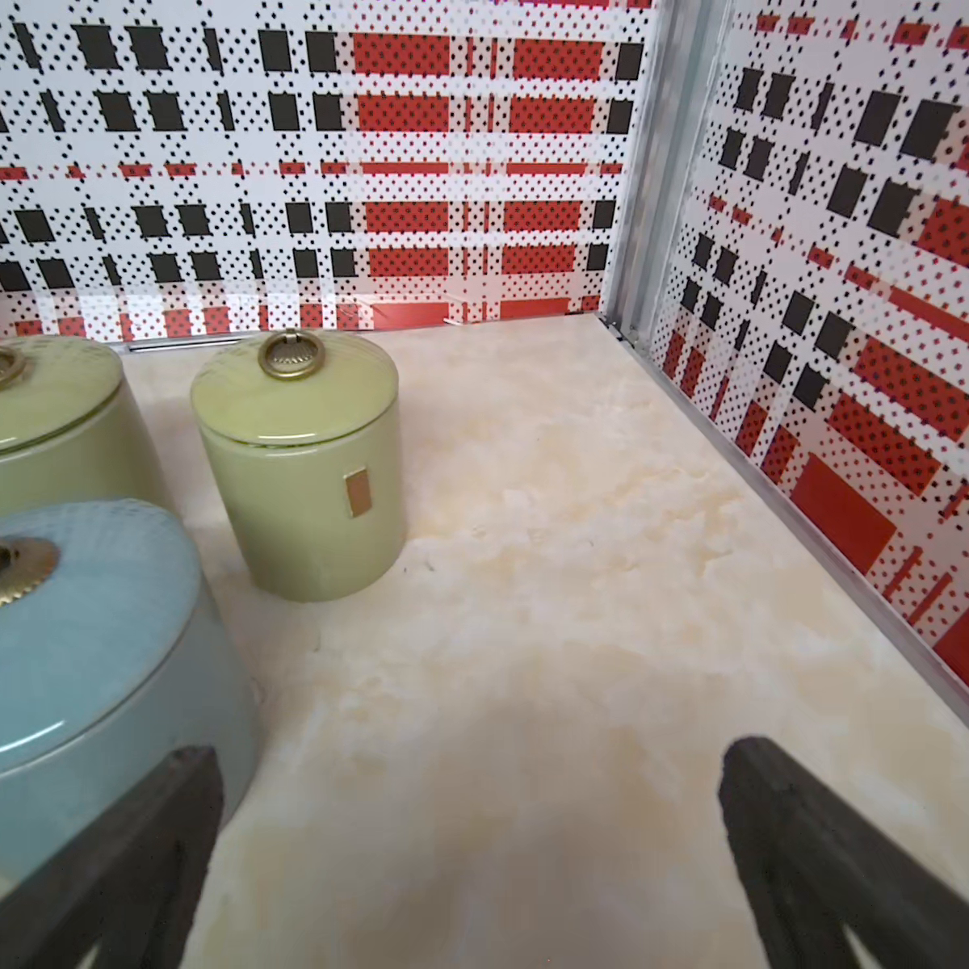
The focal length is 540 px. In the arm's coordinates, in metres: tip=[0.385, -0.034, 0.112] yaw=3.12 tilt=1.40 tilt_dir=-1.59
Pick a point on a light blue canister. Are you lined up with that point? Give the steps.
Light blue canister: at (22, 672)
Going straight down, the gripper lands: below the picture
Error right in the picture ≈ -0.101 m
Error up in the picture ≈ 0.027 m
Picture right, in the arm's axes = (cos(yaw), sin(yaw)) = (cos(3.12), sin(3.12)) = (-1.000, 0.022)
Picture up, in the arm's axes = (-sin(yaw), cos(yaw)) = (-0.022, -1.000)
Move = error right · picture right + error up · picture up = -0.101 · (-1.000, 0.022) + 0.027 · (-0.022, -1.000) = (0.100, -0.029) m
Goal = tip + move = (0.385, -0.034) + (0.100, -0.029) = (0.485, -0.063) m
Length of the move = √(0.100² + (-0.029)²) = 0.104 m
Lined up (within 0.02 m)? 0.104 ≥ 0.02, so no
